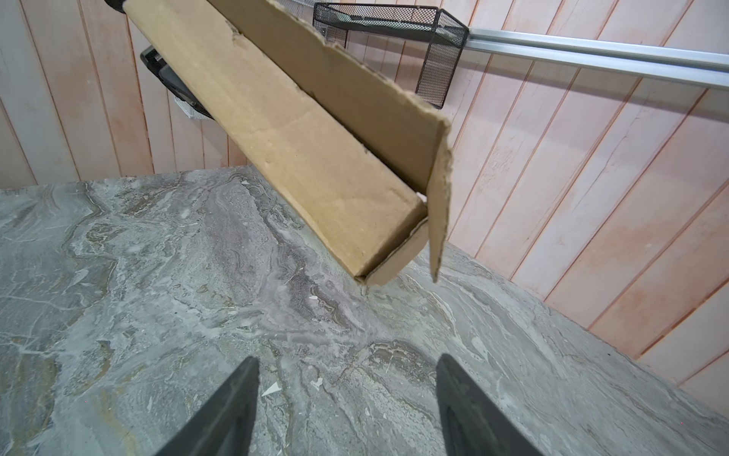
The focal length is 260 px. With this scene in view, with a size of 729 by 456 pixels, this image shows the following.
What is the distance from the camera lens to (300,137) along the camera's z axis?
0.14 m

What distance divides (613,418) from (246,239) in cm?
57.8

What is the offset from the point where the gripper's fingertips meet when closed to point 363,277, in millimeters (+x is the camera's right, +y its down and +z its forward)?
(9, -25, 32)

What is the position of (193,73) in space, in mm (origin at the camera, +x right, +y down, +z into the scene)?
(-103, -95, 173)

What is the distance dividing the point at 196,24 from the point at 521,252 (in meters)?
0.60

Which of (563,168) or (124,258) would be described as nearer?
(124,258)

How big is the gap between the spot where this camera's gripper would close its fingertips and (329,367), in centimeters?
23.9

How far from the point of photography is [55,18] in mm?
457

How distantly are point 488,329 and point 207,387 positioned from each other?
1.298 ft

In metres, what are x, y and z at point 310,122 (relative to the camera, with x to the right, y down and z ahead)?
(-0.020, -0.052, 0.141)

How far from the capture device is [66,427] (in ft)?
0.71

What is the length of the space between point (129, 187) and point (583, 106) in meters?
0.84

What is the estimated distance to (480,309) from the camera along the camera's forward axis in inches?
17.21

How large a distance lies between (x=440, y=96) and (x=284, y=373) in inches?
20.93

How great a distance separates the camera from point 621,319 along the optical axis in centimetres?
42.5

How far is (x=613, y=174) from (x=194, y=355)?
0.64 meters

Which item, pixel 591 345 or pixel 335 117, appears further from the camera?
pixel 591 345

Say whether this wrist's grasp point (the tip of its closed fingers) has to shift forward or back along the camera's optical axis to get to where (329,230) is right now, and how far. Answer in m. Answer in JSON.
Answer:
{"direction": "forward", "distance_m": 0.035}

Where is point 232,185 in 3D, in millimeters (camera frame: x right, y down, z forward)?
(-275, -85, 622)

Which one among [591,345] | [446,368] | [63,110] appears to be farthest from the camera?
[63,110]

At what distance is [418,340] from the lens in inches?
14.23

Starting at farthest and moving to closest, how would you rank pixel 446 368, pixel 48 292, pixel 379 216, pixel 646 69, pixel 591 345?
pixel 591 345, pixel 646 69, pixel 48 292, pixel 379 216, pixel 446 368

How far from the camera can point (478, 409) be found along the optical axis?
6.7 centimetres

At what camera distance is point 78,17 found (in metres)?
0.47

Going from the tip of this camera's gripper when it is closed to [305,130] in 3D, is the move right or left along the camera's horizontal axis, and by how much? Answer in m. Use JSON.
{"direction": "left", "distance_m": 0.021}

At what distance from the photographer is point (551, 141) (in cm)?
45.2

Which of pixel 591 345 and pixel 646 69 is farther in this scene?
pixel 591 345
